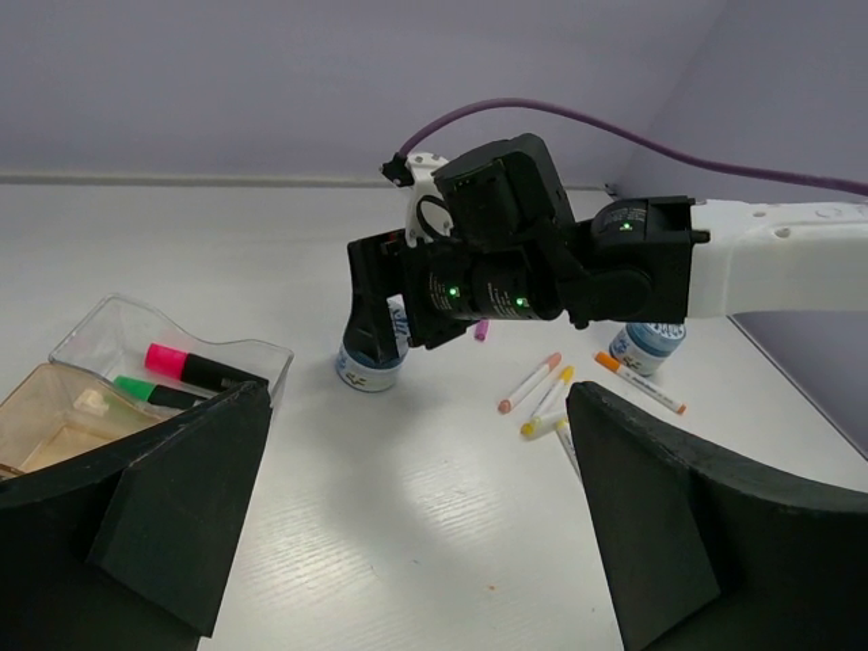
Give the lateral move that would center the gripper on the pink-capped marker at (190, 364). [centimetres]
left 20.7cm

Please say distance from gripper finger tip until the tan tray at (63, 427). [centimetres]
39.0cm

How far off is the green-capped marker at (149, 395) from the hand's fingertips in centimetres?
36.7cm

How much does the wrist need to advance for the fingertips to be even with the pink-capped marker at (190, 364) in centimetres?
18.5cm

